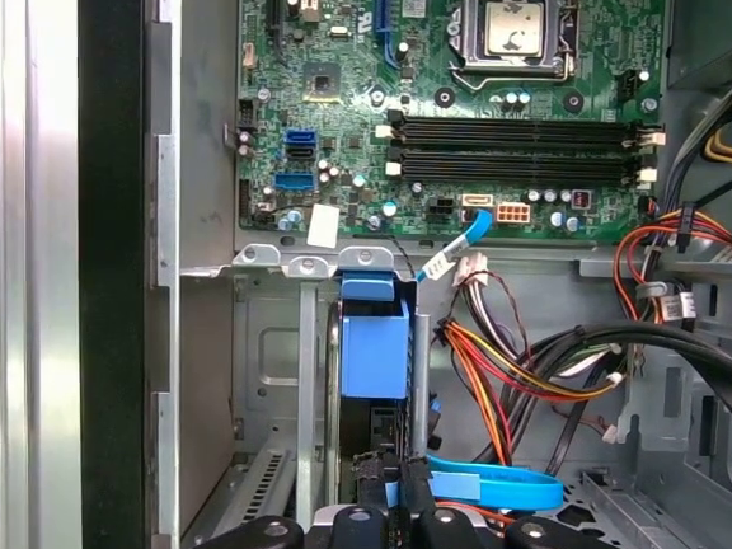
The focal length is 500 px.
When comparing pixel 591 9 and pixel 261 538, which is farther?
pixel 591 9

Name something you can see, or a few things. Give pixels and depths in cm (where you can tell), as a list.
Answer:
- flat blue data cable (493,488)
- disk (372,345): 16.1 cm
- metal drive cage (259,359): 31.8 cm

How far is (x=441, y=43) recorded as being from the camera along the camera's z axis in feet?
0.978

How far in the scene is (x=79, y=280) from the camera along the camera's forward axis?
14.4cm

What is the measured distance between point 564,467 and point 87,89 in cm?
32.5

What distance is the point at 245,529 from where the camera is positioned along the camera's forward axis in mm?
101

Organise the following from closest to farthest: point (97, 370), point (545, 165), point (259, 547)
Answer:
point (259, 547), point (97, 370), point (545, 165)

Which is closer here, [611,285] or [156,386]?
[156,386]

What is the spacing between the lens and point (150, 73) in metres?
0.145

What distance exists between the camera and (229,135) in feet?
0.945

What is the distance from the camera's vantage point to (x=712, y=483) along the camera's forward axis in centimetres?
24.5

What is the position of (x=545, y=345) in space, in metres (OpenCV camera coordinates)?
(0.097, 0.038, 0.270)

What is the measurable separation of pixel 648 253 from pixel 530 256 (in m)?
0.065

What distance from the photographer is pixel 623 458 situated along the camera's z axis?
1.041ft

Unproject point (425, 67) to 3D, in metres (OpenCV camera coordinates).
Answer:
(0.035, -0.122, 0.299)

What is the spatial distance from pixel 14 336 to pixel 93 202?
0.672 ft

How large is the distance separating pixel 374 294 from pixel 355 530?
0.072m

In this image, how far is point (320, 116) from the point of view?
11.80 inches
